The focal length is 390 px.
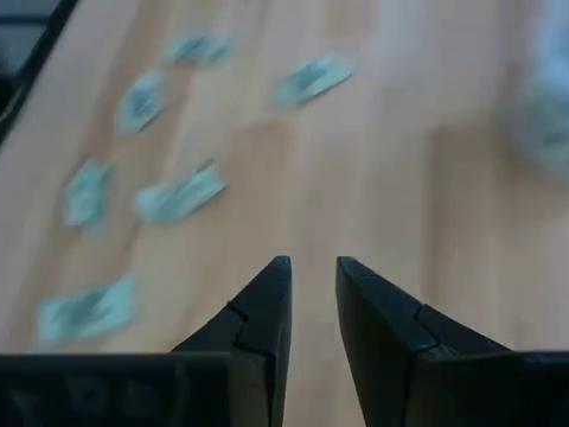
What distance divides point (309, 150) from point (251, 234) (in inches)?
2.75

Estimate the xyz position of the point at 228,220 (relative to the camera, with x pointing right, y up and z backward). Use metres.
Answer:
(-0.036, -0.004, -0.248)

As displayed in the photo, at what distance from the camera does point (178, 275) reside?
236 millimetres

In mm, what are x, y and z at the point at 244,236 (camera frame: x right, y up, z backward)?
(-25, -14, -242)

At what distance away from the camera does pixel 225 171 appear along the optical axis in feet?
0.86

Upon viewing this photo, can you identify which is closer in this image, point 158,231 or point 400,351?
point 400,351

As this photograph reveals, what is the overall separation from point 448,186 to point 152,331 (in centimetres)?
19.8

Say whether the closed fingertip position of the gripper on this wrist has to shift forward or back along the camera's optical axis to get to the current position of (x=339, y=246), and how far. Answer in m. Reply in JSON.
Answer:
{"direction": "forward", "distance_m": 0.123}

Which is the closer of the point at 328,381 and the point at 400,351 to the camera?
the point at 400,351

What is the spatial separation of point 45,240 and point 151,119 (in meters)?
0.11

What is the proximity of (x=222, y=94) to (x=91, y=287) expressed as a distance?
0.16 meters

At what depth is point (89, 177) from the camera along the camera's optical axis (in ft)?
0.86

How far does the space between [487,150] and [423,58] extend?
0.281 ft

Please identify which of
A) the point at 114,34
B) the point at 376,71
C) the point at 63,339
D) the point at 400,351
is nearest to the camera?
the point at 400,351

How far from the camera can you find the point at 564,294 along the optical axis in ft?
0.68

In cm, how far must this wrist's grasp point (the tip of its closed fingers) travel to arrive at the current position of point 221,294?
13.2

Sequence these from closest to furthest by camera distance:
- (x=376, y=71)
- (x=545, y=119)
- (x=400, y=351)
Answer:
(x=400, y=351)
(x=545, y=119)
(x=376, y=71)

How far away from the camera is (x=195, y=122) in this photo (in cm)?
28.2

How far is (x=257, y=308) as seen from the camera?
74 millimetres

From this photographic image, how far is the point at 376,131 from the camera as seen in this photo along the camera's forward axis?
0.856 ft

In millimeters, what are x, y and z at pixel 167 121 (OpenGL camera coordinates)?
(-86, 68, -286)

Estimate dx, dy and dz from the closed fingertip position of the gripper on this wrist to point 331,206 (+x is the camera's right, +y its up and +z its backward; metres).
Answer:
(0.019, 0.022, -0.133)

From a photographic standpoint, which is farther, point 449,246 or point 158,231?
point 158,231

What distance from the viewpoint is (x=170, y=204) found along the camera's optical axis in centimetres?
25.2

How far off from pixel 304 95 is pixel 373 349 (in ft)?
0.75

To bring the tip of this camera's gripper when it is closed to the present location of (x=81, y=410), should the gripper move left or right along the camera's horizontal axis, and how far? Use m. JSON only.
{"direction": "left", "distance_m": 0.030}

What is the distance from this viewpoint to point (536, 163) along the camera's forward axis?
23.0 centimetres
